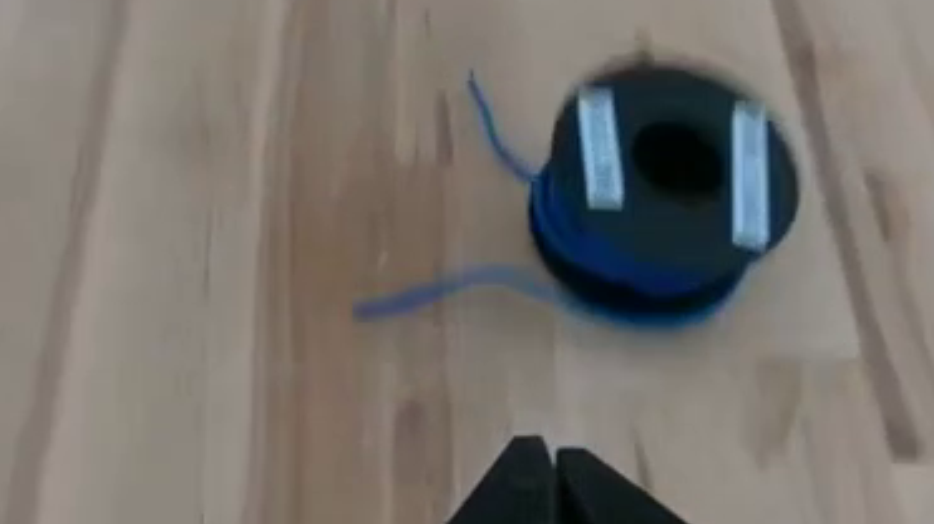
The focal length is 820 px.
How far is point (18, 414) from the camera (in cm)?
20.9
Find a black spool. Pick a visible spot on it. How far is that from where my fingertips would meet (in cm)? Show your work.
Where the fingertips would meet: pixel (556, 476), depth ~ 10.9 cm
Black spool: pixel (665, 233), depth ~ 20.4 cm
Forward = object depth - fingertip depth = 20.4 - 10.9 = 9.5 cm
Right of the fingertips ~ 3.7 cm
Down from the fingertips ~ -4.5 cm
Total distance = sqrt(forward**2 + right**2 + down**2) = sqrt(9.5**2 + 3.7**2 + (-4.5)**2) = 11.1 cm
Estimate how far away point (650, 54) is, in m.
0.275
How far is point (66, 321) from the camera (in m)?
0.221
